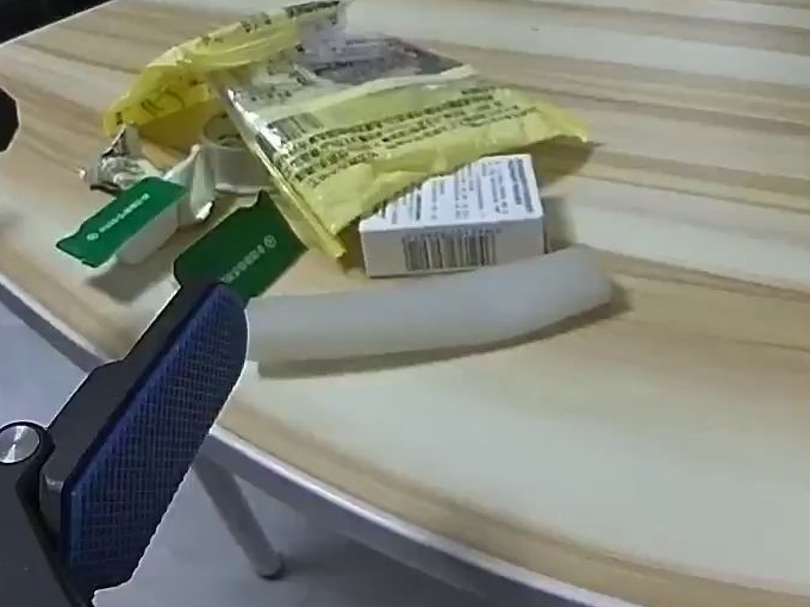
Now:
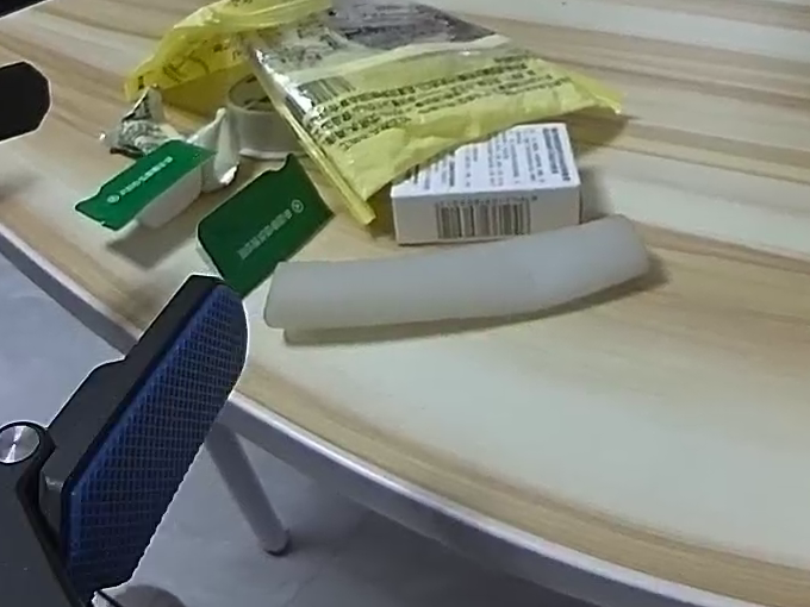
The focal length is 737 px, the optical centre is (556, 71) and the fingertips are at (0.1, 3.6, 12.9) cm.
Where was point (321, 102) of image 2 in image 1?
[290, 140]
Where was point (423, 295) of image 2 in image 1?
[391, 327]
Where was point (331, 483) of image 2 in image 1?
[310, 513]
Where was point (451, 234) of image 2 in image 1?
[419, 266]
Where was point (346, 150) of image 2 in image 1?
[315, 186]
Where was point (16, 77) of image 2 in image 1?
out of view
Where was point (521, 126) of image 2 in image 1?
[486, 158]
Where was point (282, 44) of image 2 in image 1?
[253, 82]
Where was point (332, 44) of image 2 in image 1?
[302, 81]
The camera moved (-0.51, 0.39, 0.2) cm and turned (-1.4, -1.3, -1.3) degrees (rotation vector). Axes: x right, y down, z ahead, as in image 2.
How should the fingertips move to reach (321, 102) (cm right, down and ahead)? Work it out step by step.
Same point in image 1: (290, 140)
Lens distortion: too large to triangulate
Depth ≈ 21.3 cm
Right of the camera ≈ -7.1 cm
Down from the camera ≈ 1.0 cm
Offset = (right, down, depth) - fingertips = (-7.1, 1.0, 21.3) - (0.1, 3.6, 12.9) = (-7.2, -2.6, 8.4) cm
Between the fingers? no
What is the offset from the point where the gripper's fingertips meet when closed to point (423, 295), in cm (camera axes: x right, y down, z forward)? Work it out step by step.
Same point in image 1: (391, 327)
Lens distortion: too large to triangulate
Depth ≈ 17.6 cm
Right of the camera ≈ -3.3 cm
Down from the camera ≈ 5.6 cm
Offset = (right, down, depth) - fingertips = (-3.3, 5.6, 17.6) - (0.1, 3.6, 12.9) = (-3.4, 2.0, 4.7) cm
Between the fingers? no
